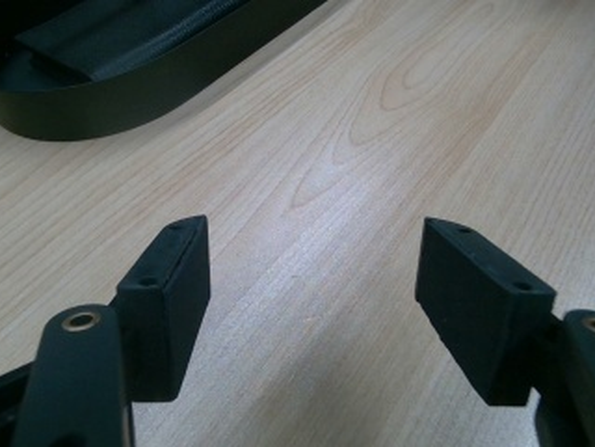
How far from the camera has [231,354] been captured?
5.30 inches

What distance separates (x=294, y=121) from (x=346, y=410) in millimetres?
136

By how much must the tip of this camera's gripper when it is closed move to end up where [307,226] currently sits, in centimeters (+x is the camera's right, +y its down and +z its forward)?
(0.1, -0.6, 5.1)

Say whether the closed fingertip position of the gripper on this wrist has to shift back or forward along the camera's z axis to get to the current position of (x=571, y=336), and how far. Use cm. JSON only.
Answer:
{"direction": "back", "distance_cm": 5.0}

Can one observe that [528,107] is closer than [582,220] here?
No

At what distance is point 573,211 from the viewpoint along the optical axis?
0.534ft

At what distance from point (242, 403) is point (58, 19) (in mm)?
262

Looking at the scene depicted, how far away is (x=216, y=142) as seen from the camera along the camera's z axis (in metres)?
0.20

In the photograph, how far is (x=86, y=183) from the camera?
186 mm

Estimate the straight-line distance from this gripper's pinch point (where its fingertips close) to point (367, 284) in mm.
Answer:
43

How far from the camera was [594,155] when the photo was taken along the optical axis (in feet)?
0.59

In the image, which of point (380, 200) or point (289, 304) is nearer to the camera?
point (289, 304)

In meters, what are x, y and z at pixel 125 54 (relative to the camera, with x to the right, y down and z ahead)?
(-0.093, -0.091, 0.212)

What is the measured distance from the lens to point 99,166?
0.630 ft

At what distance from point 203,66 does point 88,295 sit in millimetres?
133

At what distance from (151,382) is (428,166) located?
0.15 meters

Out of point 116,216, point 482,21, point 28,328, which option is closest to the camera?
point 28,328

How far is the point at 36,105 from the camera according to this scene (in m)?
0.19

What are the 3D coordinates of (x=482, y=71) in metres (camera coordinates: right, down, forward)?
(0.098, -0.081, 0.220)

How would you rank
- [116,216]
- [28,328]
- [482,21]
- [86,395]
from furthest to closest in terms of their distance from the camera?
1. [482,21]
2. [116,216]
3. [28,328]
4. [86,395]

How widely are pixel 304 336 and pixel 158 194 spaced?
0.304 feet

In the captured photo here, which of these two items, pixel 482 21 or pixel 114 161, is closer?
pixel 114 161

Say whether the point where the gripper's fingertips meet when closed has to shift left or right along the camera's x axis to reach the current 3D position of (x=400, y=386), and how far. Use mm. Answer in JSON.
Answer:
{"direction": "right", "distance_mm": 29}

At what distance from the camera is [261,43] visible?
0.24m

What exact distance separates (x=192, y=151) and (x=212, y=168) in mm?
16

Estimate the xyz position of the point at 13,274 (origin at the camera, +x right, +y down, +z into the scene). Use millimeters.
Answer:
(-115, 21, 157)

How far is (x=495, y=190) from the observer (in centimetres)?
17.1
